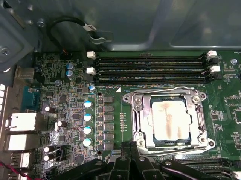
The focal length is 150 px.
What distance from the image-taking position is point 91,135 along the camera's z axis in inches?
6.50

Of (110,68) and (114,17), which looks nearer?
(114,17)

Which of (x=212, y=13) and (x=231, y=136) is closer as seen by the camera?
(x=212, y=13)

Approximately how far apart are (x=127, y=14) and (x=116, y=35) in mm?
33

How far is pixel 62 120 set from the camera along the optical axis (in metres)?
0.168

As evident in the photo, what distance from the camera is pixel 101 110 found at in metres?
0.171

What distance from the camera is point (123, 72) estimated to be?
184 mm

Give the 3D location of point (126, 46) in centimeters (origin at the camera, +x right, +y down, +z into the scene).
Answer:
(0.9, -5.8, 19.1)

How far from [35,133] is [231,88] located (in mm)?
235

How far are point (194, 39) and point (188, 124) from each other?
101 mm

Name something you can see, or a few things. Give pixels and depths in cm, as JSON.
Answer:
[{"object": "thin metal locking lever", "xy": [161, 90], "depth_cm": 17.8}, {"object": "green motherboard", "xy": [68, 75], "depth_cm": 17.4}, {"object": "cpu cover", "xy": [197, 119], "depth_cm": 17.0}]

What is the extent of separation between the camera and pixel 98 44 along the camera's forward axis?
0.179 metres

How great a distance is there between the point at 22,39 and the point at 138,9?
10.3 cm

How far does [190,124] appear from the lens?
16.7 cm

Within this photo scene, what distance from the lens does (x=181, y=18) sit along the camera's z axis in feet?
0.474

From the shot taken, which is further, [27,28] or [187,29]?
[187,29]

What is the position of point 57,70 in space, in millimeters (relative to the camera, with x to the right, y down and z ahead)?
(-77, -27, 184)

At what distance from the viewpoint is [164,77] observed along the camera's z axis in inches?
7.35
